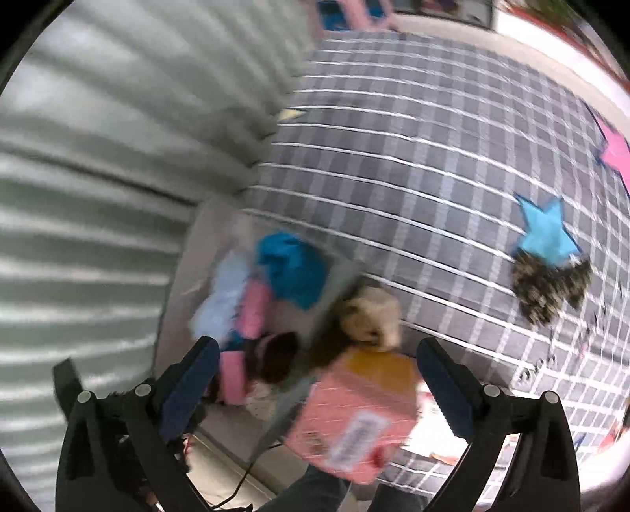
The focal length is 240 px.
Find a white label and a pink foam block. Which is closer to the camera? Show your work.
White label: at (359, 438), depth ≈ 13.4 cm
Pink foam block: at (256, 299), depth ≈ 29.8 cm
Compare the depths: 13.4 < 29.8
Closer to the camera: white label
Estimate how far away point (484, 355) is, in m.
0.23
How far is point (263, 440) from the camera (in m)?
0.21
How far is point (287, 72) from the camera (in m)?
0.87
